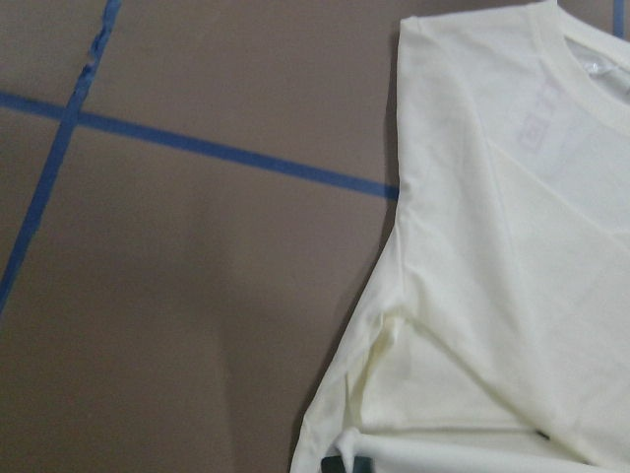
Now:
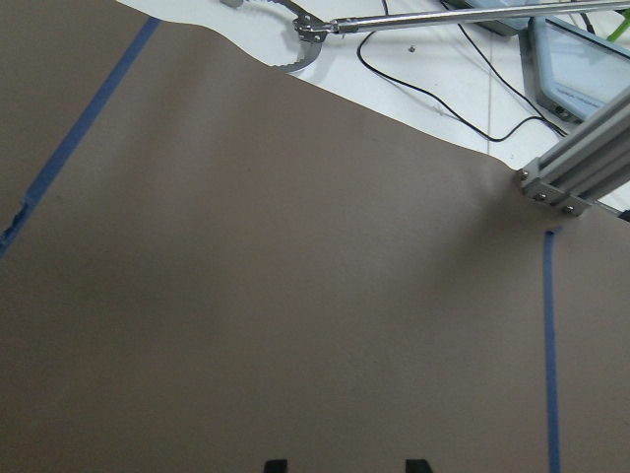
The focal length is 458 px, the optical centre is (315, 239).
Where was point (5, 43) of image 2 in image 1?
out of view
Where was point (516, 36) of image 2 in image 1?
out of view
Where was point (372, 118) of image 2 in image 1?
out of view
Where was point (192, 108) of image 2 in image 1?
out of view
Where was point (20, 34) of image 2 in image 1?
out of view
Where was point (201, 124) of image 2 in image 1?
out of view
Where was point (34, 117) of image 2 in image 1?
out of view
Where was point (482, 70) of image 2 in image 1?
out of view
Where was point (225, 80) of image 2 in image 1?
out of view
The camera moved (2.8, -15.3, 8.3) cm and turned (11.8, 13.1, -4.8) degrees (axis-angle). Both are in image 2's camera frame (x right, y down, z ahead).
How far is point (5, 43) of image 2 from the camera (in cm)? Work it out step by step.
Match in image 1: out of view, so can't triangulate
Depth by eye: about 33.0 cm
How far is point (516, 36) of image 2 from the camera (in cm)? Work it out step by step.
Match in image 1: out of view, so can't triangulate
Depth by eye: about 83.0 cm
